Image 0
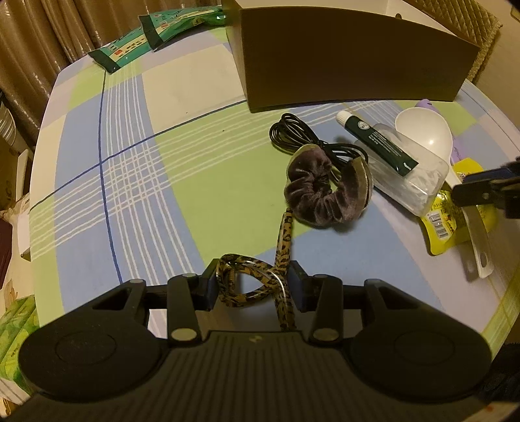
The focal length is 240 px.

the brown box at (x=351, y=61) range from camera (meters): 0.21
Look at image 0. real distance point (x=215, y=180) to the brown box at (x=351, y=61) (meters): 0.19
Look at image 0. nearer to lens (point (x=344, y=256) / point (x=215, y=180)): point (x=344, y=256)
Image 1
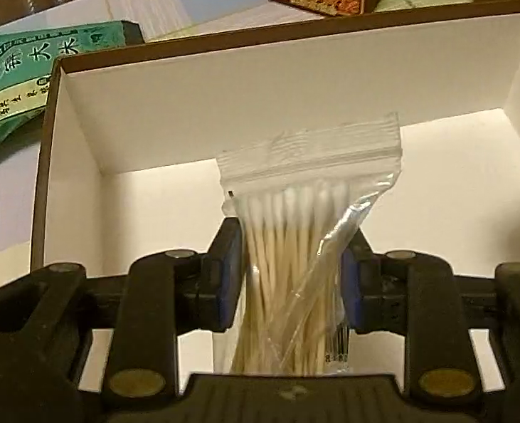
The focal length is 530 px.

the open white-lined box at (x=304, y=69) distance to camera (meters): 0.34
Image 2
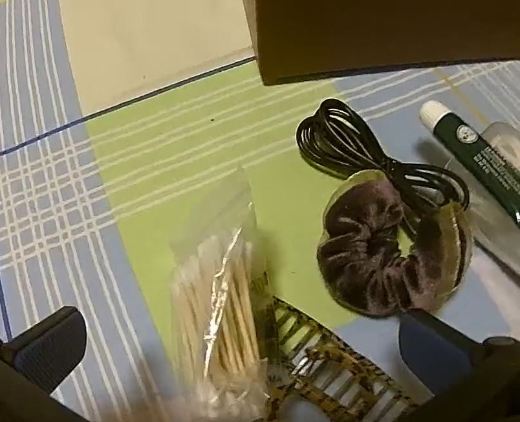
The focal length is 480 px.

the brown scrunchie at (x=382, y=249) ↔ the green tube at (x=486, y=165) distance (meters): 0.06
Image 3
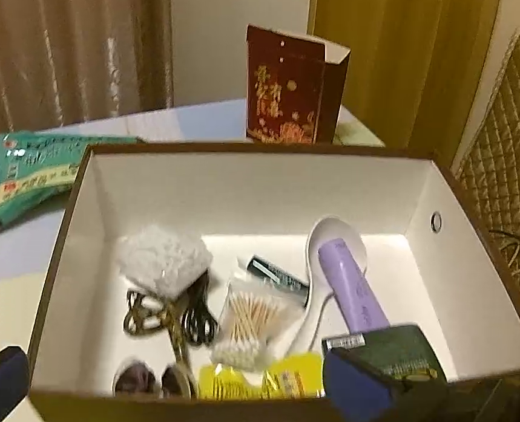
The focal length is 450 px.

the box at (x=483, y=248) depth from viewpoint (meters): 0.35
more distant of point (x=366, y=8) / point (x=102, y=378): point (x=366, y=8)
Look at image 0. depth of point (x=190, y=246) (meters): 0.18
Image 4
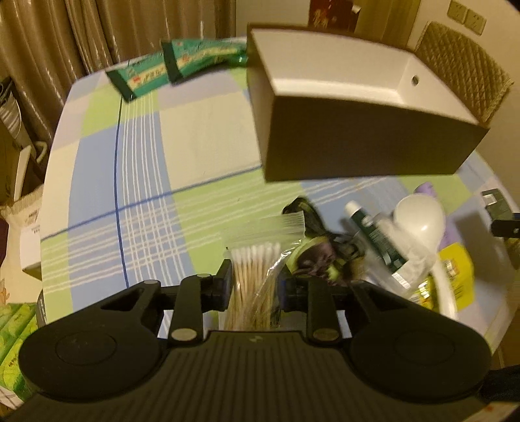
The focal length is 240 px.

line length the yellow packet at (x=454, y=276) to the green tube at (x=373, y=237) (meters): 0.12
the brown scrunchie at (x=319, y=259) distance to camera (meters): 0.20
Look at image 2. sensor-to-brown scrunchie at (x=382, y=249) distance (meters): 0.20
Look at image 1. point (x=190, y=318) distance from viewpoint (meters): 0.11
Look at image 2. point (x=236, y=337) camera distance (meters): 0.17
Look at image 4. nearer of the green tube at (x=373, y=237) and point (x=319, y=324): point (x=319, y=324)
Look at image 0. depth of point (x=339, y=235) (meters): 0.18
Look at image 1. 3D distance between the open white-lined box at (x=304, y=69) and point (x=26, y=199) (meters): 0.23
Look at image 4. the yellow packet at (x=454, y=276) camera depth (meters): 0.19
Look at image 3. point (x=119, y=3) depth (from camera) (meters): 1.26
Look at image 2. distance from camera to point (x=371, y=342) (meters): 0.21
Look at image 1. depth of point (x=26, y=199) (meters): 0.38
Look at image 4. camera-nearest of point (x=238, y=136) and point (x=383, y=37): point (x=238, y=136)
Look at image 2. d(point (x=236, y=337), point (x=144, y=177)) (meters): 0.12
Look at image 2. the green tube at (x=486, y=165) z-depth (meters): 0.20
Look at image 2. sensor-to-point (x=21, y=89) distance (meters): 0.29
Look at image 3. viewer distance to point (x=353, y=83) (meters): 0.81
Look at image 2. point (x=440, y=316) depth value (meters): 0.21
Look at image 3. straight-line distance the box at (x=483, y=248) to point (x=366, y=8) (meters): 0.52
